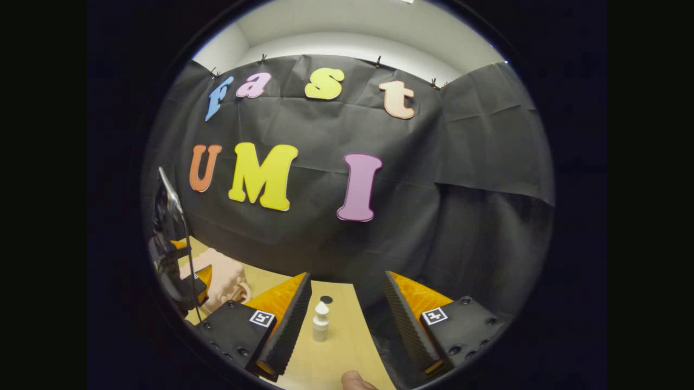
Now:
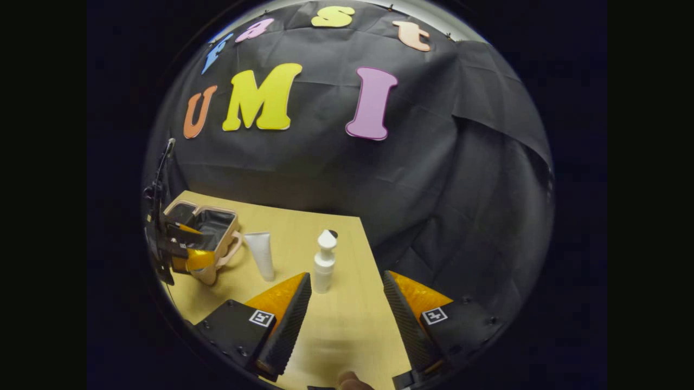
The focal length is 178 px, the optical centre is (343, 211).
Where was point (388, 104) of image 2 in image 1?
[373, 187]
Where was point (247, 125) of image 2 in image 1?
[251, 201]
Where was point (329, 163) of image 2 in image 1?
[324, 240]
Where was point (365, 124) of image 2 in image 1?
[353, 209]
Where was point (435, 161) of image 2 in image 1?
[420, 230]
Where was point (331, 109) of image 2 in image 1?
[324, 196]
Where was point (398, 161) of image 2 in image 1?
[385, 235]
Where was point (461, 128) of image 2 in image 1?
[443, 192]
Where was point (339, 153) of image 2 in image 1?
[332, 231]
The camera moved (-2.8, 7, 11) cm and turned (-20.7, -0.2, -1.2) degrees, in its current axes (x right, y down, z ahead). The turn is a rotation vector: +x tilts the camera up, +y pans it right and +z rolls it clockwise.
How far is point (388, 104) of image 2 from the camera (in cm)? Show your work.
Match in image 1: (373, 187)
Lens distortion: too large to triangulate
Depth by eye ≈ 53.3 cm
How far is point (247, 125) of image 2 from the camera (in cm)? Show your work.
Match in image 1: (251, 201)
Lens distortion: too large to triangulate
Depth by eye ≈ 55.2 cm
